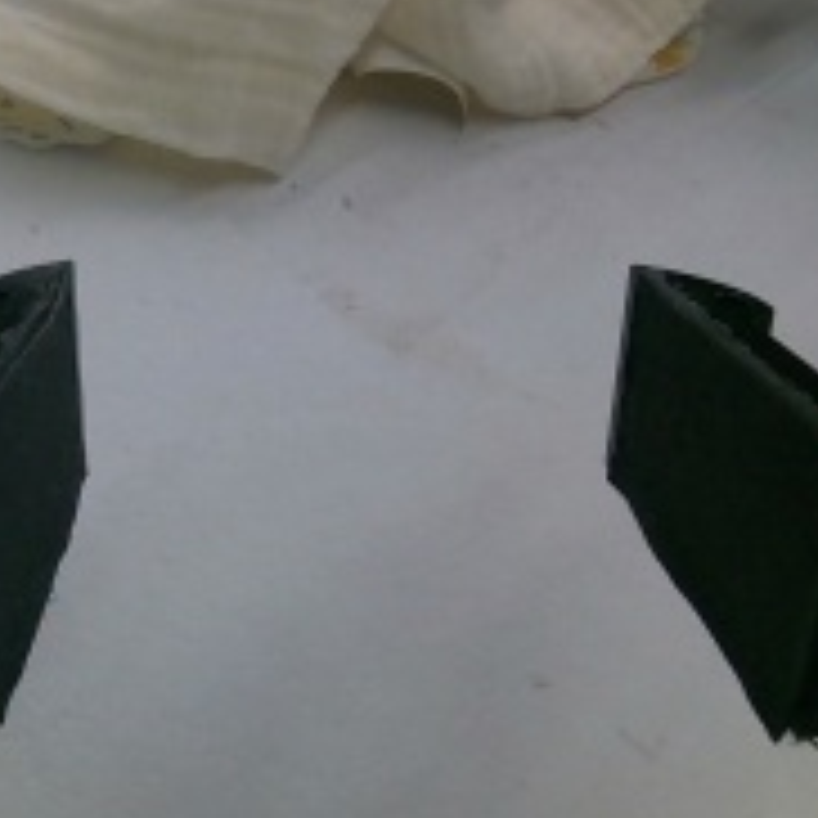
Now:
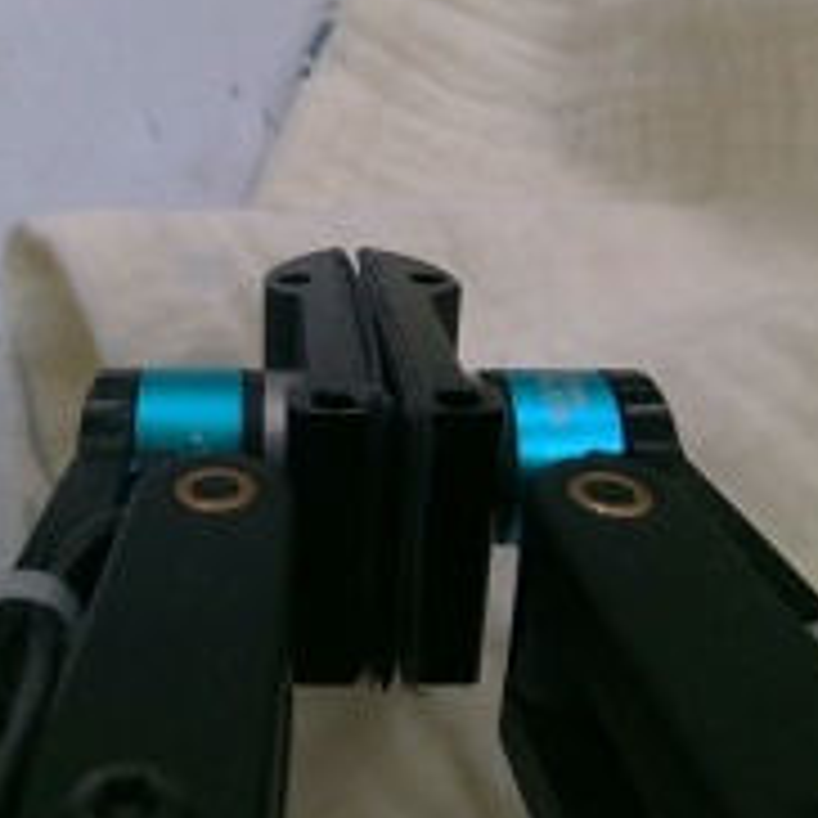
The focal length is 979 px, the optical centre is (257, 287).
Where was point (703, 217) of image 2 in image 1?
[545, 242]
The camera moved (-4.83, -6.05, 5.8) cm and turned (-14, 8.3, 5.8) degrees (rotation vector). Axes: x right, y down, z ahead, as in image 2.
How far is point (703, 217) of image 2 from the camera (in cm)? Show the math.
Match in image 1: (545, 242)
Lens distortion: small
With the camera's turn undone = (545, 242) rotated by (14, -8.3, -5.8) degrees = (387, -23)
Shift in x = 387 − 703 = -316 px
Pixels from centre = 387 − 257 = 130 px
Depth = (focal length × move right − pixels from centre × move ahead) ÷ shift = (979 × (-4.83) − 130 × 5.8) ÷ (-316) = (-4728.57 − 754) ÷ (-316) = -5482.57 ÷ (-316) = 17.3 cm
